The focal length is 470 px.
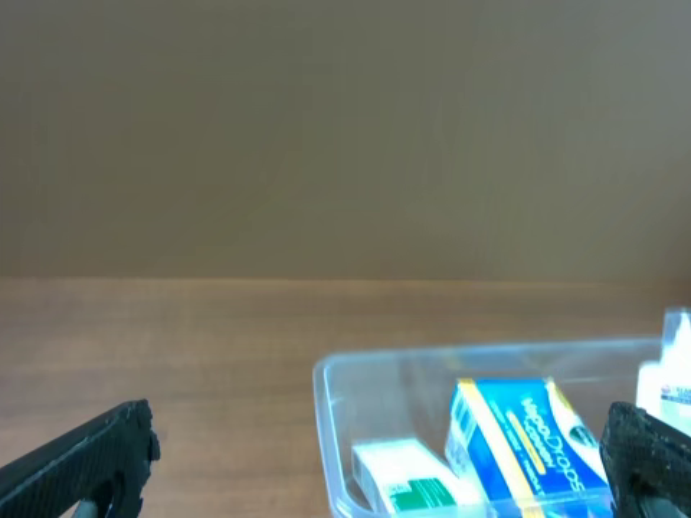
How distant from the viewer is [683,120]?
597 millimetres

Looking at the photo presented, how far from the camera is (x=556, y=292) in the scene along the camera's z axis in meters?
0.649

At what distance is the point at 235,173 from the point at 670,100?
0.576 m

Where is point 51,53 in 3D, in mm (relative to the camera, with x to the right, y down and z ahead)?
(-316, -221, 526)

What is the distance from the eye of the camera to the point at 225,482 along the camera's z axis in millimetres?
341

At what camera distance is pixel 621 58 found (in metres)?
0.556

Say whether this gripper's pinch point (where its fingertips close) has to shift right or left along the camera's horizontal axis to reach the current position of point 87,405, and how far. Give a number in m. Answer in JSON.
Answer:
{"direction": "left", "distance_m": 0.227}

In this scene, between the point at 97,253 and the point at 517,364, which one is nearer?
the point at 517,364

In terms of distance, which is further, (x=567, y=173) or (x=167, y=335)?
(x=567, y=173)

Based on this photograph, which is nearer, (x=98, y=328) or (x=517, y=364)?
(x=517, y=364)

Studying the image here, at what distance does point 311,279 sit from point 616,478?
582 millimetres

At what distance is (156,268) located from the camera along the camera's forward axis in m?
0.640

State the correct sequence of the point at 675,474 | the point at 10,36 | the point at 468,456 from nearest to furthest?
1. the point at 675,474
2. the point at 468,456
3. the point at 10,36

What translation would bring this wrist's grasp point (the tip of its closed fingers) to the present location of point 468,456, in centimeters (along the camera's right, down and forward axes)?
(7.5, 9.7, 20.7)

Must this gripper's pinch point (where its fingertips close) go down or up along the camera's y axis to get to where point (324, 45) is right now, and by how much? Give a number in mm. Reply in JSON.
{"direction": "up", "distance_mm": 277}

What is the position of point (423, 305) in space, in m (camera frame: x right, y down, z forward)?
(0.102, 0.060, 0.598)

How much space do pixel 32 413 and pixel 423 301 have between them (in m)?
0.423

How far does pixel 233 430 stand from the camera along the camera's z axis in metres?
0.388

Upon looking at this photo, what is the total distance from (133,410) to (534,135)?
0.610 metres

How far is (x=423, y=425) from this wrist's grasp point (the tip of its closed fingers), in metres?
0.277

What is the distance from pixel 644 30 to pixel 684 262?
0.365 m

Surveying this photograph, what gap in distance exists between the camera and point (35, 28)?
51.5 cm

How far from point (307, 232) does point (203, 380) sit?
25.0cm

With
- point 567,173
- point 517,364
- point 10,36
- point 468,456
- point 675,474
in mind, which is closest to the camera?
point 675,474

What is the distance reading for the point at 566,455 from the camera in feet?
0.886

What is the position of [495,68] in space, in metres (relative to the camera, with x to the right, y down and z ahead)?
(0.183, -0.232, 0.554)

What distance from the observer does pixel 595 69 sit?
561mm
